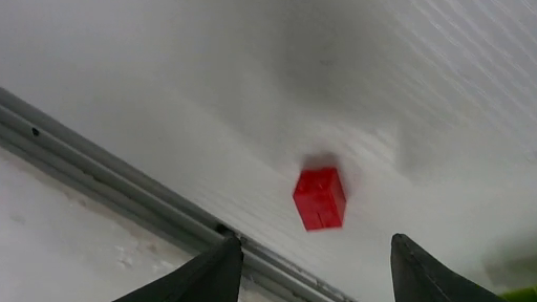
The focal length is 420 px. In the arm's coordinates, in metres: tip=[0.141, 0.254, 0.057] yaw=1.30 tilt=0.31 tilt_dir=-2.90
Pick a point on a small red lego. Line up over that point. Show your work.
Small red lego: at (320, 199)
Where the gripper would land: (324, 211)
Offset right in the picture ≈ -0.002 m
Offset up in the picture ≈ 0.006 m
Picture right, in the arm's axes = (cos(yaw), sin(yaw)) = (cos(1.30), sin(1.30)) = (0.267, 0.964)
Picture up, in the arm's axes = (-sin(yaw), cos(yaw)) = (-0.964, 0.267)
Move = offset right × picture right + offset up × picture up = -0.002 × (0.267, 0.964) + 0.006 × (-0.964, 0.267) = (-0.006, 0.000) m
Target = tip + move = (0.141, 0.254) + (-0.006, 0.000) = (0.135, 0.254) m
Length of the move = √((-0.006)² + 0.000²) = 0.006 m
Already lined up (within 0.02 m)? 0.006 < 0.02, so yes
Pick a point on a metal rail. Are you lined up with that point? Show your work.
Metal rail: at (99, 160)
Where the gripper would land: (324, 211)
Offset right in the picture ≈ -0.108 m
Offset up in the picture ≈ 0.005 m
Picture right, in the arm's axes = (cos(yaw), sin(yaw)) = (cos(1.30), sin(1.30)) = (0.267, 0.964)
Picture up, in the arm's axes = (-sin(yaw), cos(yaw)) = (-0.964, 0.267)
Move = offset right × picture right + offset up × picture up = -0.108 × (0.267, 0.964) + 0.005 × (-0.964, 0.267) = (-0.034, -0.103) m
Target = tip + move = (0.141, 0.254) + (-0.034, -0.103) = (0.107, 0.151) m
Length of the move = √((-0.034)² + (-0.103)²) = 0.108 m
Lined up (within 0.02 m)? 0.108 ≥ 0.02, so no
